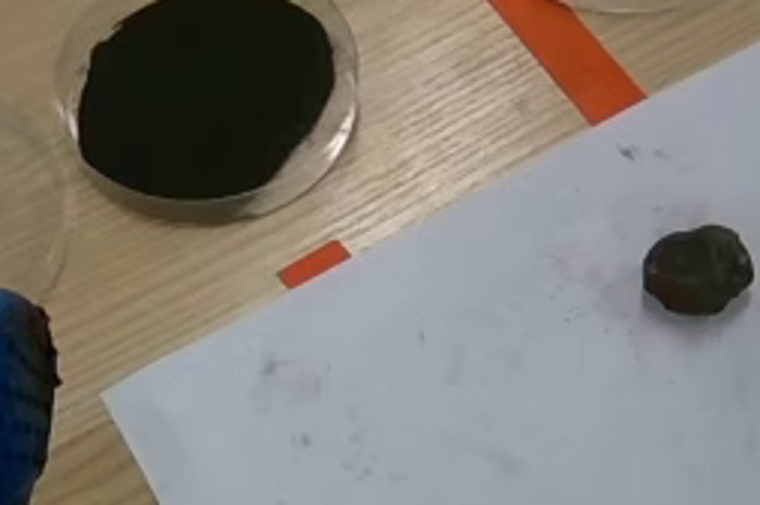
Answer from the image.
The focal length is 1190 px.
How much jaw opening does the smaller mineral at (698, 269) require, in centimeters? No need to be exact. Looks like 3 cm.
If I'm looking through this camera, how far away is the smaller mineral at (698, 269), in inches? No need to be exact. Approximately 12 in.
